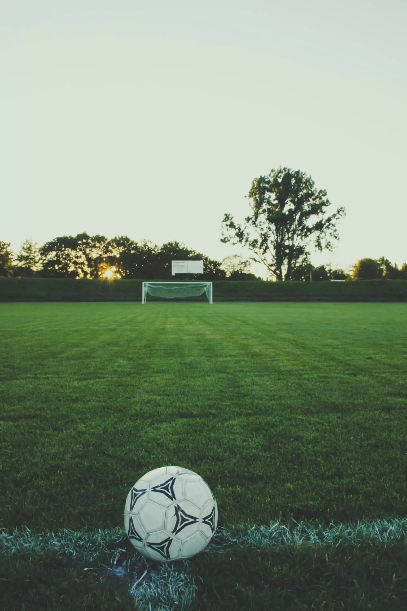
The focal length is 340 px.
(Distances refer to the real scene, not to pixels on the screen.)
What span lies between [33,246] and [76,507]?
226 ft

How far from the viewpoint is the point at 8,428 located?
9.87ft

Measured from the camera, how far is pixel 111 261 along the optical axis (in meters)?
64.1

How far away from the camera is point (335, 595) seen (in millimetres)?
1276

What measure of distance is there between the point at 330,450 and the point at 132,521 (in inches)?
67.0

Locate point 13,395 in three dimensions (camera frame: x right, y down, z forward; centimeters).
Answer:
(-223, 106, 401)

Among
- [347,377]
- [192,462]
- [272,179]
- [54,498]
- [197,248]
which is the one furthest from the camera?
[197,248]

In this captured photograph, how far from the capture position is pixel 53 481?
84.0 inches

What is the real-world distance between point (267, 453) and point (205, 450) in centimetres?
46

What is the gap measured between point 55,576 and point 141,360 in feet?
15.5

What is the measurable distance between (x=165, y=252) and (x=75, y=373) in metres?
57.6

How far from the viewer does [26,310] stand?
20.8m

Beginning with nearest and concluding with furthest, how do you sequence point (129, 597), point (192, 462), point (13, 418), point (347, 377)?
point (129, 597)
point (192, 462)
point (13, 418)
point (347, 377)

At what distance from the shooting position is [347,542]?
5.17 ft

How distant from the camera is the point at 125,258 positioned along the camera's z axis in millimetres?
61094

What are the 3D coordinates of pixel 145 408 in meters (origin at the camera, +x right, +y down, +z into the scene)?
(-0.61, 1.08, 3.56)

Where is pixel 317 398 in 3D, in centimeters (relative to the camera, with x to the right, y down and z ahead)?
(132, 107, 393)

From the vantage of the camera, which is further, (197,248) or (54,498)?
(197,248)

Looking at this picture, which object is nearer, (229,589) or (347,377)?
(229,589)

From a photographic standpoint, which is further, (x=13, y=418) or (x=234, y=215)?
(x=234, y=215)

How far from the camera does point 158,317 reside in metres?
16.2

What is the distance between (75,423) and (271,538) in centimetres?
216

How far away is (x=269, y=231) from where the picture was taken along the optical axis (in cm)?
4612
